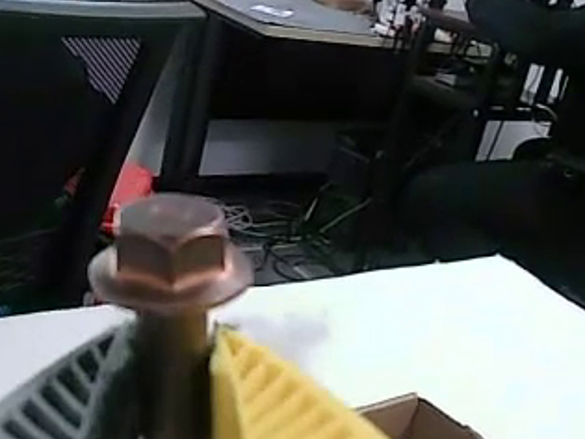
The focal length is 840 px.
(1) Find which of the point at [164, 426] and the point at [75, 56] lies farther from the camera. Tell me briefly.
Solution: It's the point at [75, 56].
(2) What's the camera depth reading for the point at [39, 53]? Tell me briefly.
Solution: Approximately 27.5 inches.
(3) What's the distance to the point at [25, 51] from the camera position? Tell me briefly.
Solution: Its depth is about 27.0 inches.
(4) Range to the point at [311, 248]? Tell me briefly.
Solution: It's 100.1 inches away.
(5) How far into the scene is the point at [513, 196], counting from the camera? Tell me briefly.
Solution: That's 75.3 inches.
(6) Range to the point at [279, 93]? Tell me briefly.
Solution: Around 105.2 inches.
